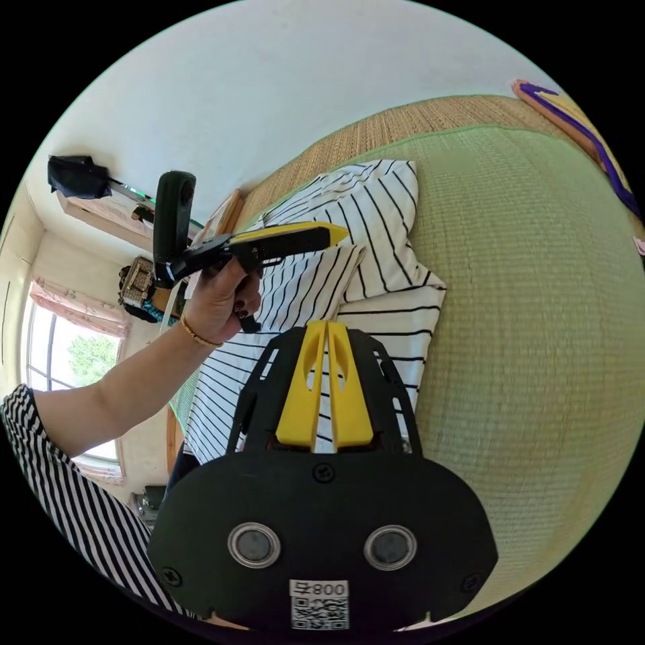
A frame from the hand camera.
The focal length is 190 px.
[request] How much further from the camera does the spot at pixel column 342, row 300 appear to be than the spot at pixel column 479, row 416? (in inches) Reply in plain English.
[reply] 4.6 inches farther.
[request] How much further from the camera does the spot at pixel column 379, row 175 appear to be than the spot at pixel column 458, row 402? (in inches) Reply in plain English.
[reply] 4.7 inches farther.
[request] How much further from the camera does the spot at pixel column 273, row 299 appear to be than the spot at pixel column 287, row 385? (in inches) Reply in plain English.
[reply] 9.3 inches farther.
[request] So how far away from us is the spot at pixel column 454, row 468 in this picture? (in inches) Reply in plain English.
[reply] Around 4.2 inches.
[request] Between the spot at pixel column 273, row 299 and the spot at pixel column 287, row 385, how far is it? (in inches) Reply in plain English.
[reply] Straight line: 10.1 inches.
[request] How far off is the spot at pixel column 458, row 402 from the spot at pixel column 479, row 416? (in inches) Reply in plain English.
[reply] My estimate is 0.9 inches.
